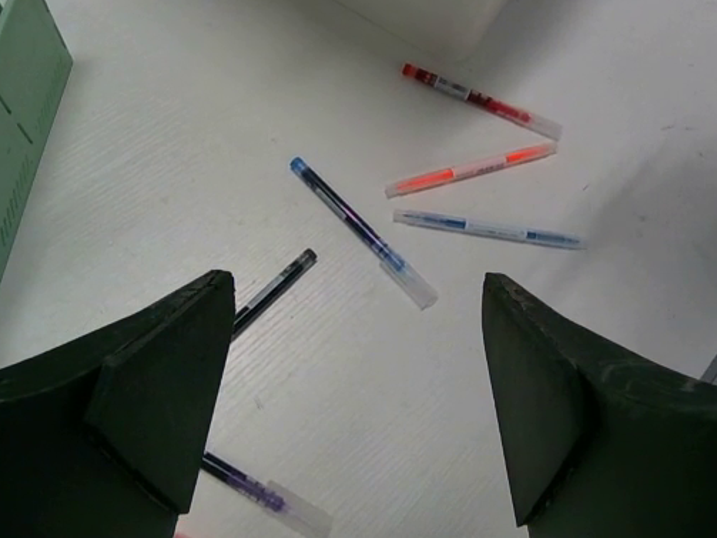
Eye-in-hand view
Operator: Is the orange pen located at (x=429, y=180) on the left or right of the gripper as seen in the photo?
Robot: Right.
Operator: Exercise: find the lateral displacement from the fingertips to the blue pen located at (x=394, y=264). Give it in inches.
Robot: Right by 0.7 inches.
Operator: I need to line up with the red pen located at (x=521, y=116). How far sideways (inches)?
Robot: Right by 4.9 inches.
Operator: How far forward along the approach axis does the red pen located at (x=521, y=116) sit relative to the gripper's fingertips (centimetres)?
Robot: 28.2 centimetres.
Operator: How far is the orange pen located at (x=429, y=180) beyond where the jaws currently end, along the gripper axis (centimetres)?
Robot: 21.2 centimetres.
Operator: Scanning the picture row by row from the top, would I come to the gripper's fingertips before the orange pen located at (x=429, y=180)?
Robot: No.
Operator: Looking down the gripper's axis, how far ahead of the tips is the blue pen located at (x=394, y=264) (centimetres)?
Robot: 14.3 centimetres.
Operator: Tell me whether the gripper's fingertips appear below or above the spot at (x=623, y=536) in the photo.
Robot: Above.
